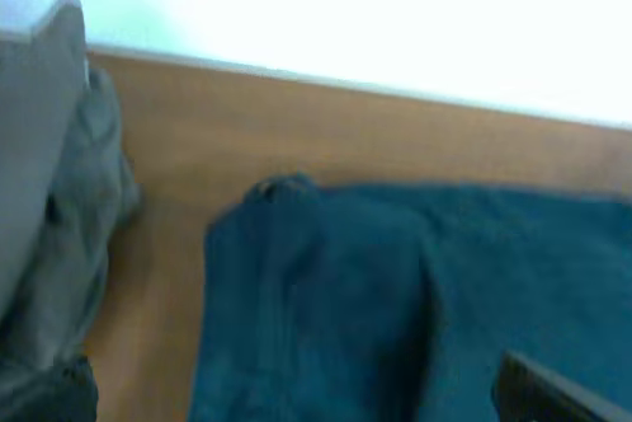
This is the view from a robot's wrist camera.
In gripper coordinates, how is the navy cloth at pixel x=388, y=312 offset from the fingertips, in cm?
right by 5.6, down by 8.5, forward by 13.5
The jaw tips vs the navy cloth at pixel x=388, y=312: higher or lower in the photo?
lower
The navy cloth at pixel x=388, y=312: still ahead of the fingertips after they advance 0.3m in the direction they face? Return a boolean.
false
